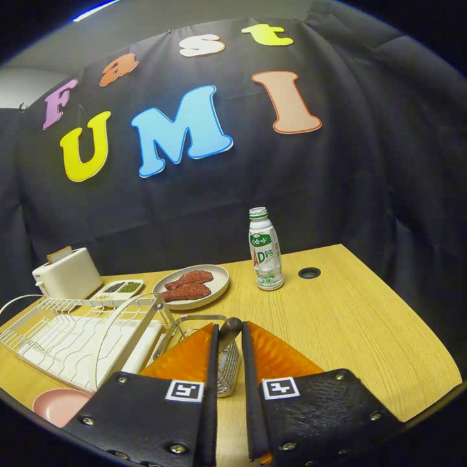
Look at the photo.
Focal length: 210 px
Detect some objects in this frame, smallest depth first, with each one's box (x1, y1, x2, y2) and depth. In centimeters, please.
1. white green bottle: [248, 207, 284, 291]; 41.9 cm
2. reddish brown food: [163, 283, 211, 302]; 48.7 cm
3. white plate: [152, 265, 229, 310]; 51.8 cm
4. orange letter: [252, 71, 322, 134]; 52.2 cm
5. white toaster: [32, 248, 102, 299]; 53.3 cm
6. blue letter: [131, 85, 234, 178]; 55.9 cm
7. reddish brown food: [165, 270, 213, 291]; 56.1 cm
8. yellow letter: [60, 111, 111, 182]; 66.3 cm

